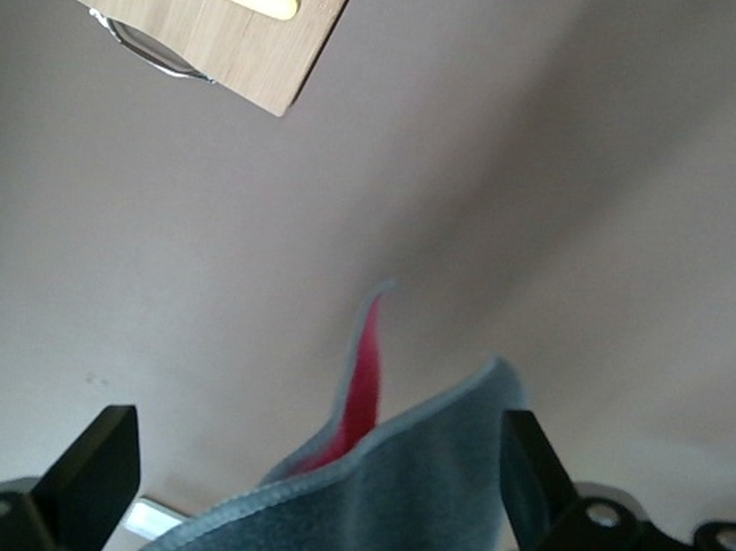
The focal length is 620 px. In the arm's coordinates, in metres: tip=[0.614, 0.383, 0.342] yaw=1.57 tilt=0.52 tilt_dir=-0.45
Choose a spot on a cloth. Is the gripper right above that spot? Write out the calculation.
Cloth: at (394, 489)
Spot straight below the gripper: (458, 27)
Offset right in the picture: about 0.019 m, ignoring height (the point only appears left of the landing spot because of the viewpoint)
Offset up in the picture: about -0.031 m
Picture right, in the arm's axes = (cos(yaw), sin(yaw)) = (cos(1.57), sin(1.57)) = (0.001, 1.000)
Picture up, in the arm's axes = (-sin(yaw), cos(yaw)) = (-1.000, 0.001)
Move = offset right * picture right + offset up * picture up = 0.019 * (0.001, 1.000) + (-0.031) * (-1.000, 0.001) = (0.031, 0.019) m
New position = tip + move = (0.614, 0.383) + (0.031, 0.019) = (0.645, 0.402) m
Distance to move = sqrt(0.031^2 + 0.019^2) = 0.036 m
Lined up (within 0.02 m)? 0.036 >= 0.02, so no
